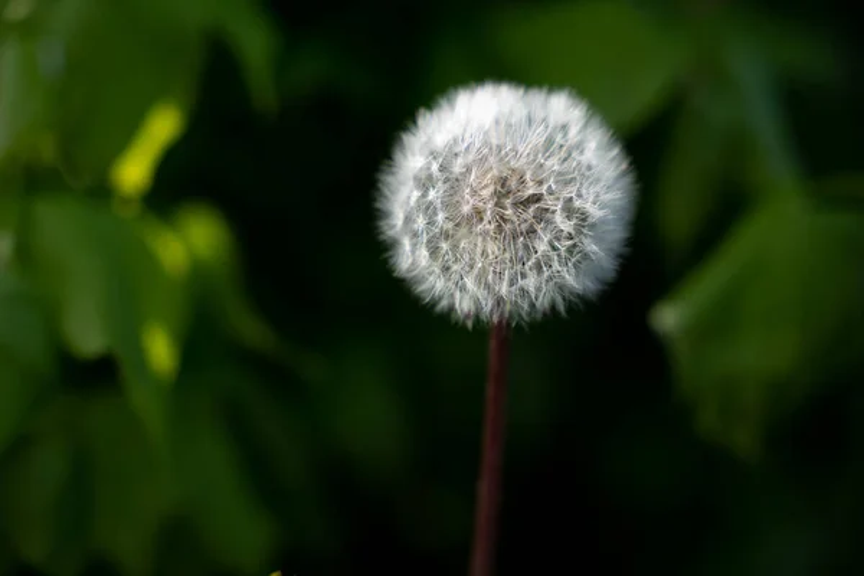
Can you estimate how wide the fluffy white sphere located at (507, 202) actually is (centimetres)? 4.5 cm
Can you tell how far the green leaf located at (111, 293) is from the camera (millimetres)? 338 mm
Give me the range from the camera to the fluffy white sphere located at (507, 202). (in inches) 10.9 in
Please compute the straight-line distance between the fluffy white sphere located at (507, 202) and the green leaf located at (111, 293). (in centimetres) 10.7 cm
